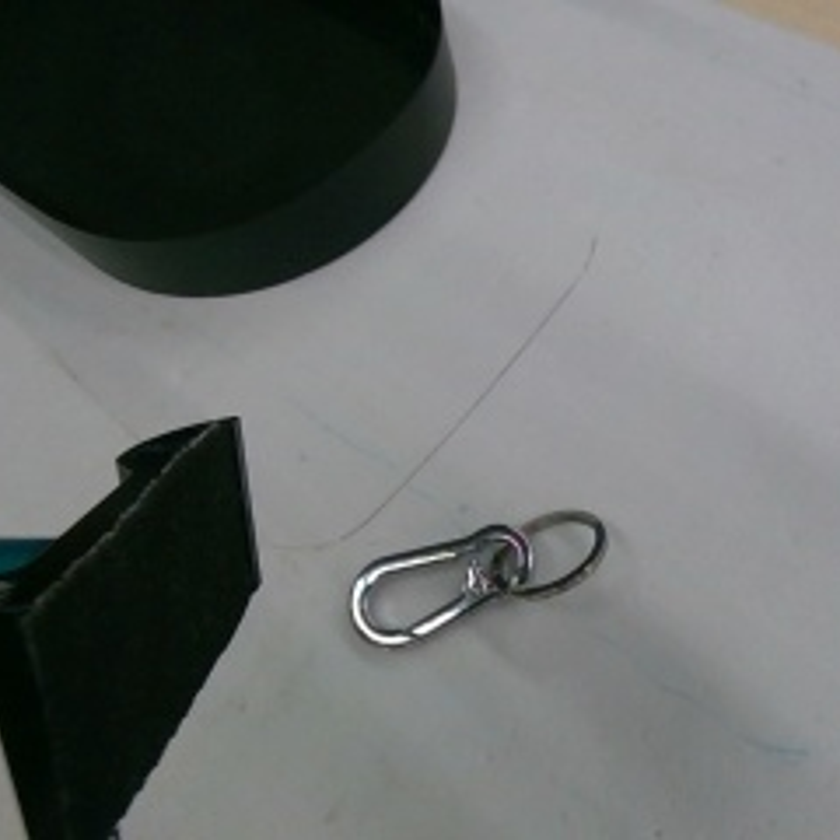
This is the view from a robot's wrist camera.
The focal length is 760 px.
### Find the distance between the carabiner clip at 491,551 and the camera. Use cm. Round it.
19 cm.

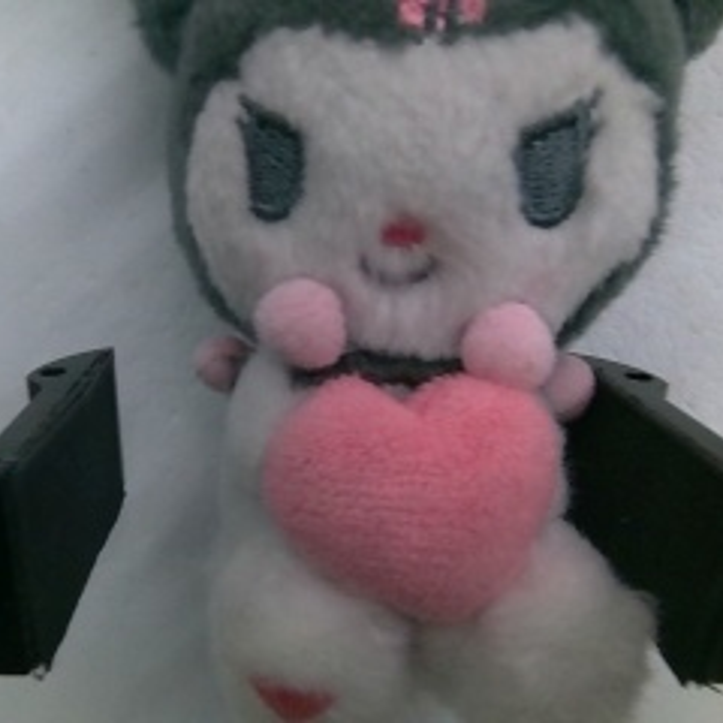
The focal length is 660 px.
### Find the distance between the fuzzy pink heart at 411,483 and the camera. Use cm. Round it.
5 cm.

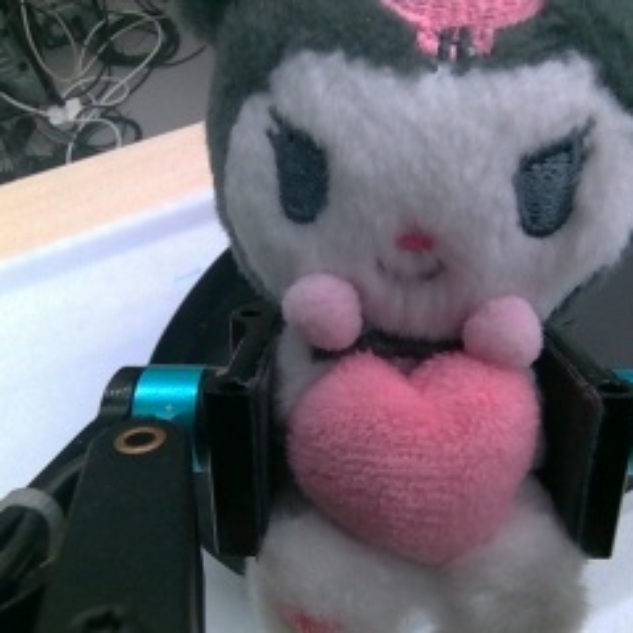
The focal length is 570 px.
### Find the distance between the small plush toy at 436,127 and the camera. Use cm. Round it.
6 cm.

